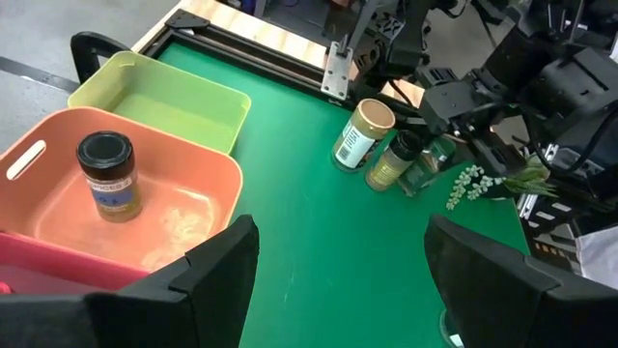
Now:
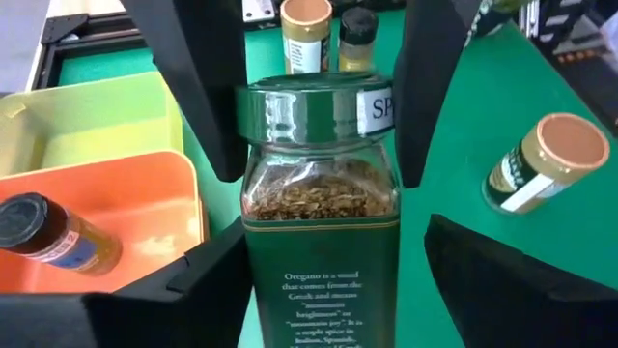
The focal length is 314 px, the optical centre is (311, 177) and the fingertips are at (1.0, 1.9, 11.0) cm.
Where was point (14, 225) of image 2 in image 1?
[99, 150]
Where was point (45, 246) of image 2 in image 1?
[106, 179]
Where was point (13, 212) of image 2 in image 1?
[105, 141]
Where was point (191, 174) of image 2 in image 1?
[238, 185]
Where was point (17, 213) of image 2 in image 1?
[108, 143]
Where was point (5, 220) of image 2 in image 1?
[96, 143]
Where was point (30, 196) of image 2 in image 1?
[123, 138]
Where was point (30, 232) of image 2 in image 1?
[107, 163]
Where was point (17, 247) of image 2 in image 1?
[88, 168]
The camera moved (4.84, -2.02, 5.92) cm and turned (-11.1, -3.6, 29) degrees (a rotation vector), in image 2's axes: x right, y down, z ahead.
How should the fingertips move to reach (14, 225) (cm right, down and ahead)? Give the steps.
In image 1: (99, 150)
Lens distortion: small
With the camera's turn undone = (99, 150) rotated by (11.1, 3.6, -29) degrees = (124, 191)
Disparity in x = 124 - 14 = 110 px
Pixels from centre = 124 - 311 = -187 px
Depth = (focal length · move right - pixels from centre · move ahead) / disparity = (314 · 4.84 - (-187) · 5.92) / 110 = (1519.76 - (-1107.04)) / 110 = 2626.8 / 110 = 23.9 cm
Right of the camera ≈ -23.0 cm
Down from the camera ≈ 3.8 cm
Offset = (right, down, depth) - fingertips = (-23.0, 3.8, 23.9) - (1.0, 1.9, 11.0) = (-24.0, 1.9, 12.9) cm
Between the fingers? no
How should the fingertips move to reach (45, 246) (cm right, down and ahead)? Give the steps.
In image 1: (106, 179)
Lens distortion: small
With the camera's turn undone = (106, 179) rotated by (11.1, 3.6, -29) degrees = (145, 212)
Disparity in x = 145 - 45 = 100 px
Pixels from centre = 145 - 311 = -166 px
Depth = (focal length · move right - pixels from centre · move ahead) / disparity = (314 · 4.84 - (-166) · 5.92) / 100 = (1519.76 - (-982.72)) / 100 = 2502.48 / 100 = 25.0 cm
Right of the camera ≈ -21.5 cm
Down from the camera ≈ 5.6 cm
Offset = (right, down, depth) - fingertips = (-21.5, 5.6, 25.0) - (1.0, 1.9, 11.0) = (-22.5, 3.7, 14.0) cm
Between the fingers? no
